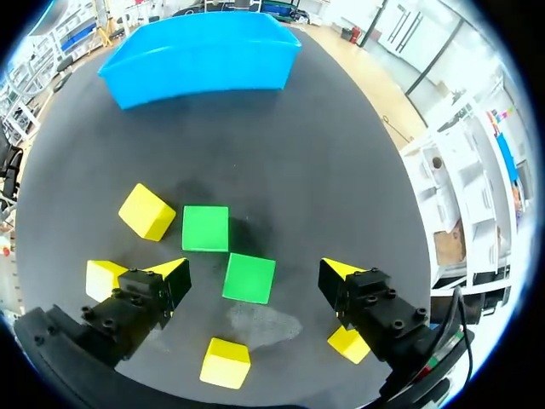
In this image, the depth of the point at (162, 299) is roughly 0.07 m.
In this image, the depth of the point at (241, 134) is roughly 0.17 m.
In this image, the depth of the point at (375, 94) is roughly 1.50 m.
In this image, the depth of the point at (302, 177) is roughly 0.16 m.
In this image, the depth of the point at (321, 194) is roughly 0.16 m.
